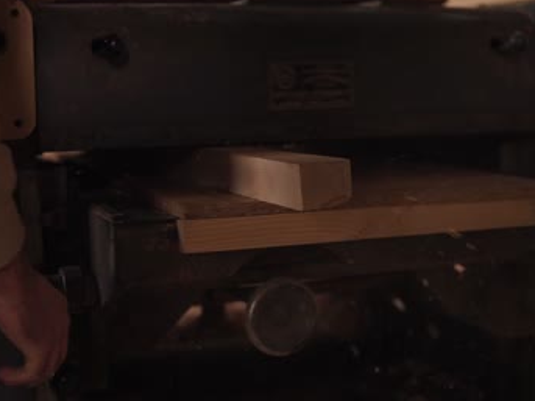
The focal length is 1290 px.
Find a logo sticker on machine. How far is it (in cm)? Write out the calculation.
Pixel: (311, 86)
Endpoints: (270, 86), (353, 83)
Apparent size = sqrt((353 - 270)**2 + (86 - 83)**2) = 83 px
Actual size ~ 10.1 cm
Distance from the camera = focal length * actual size / apparent size = 1290 * 10.1 / 83 = 157.0 cm
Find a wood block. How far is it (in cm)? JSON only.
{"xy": [365, 209], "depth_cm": 145.9}
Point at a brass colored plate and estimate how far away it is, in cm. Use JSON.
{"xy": [10, 61], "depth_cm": 145.7}
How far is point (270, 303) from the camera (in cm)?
146.5
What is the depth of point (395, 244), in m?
1.518
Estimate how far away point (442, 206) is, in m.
1.502
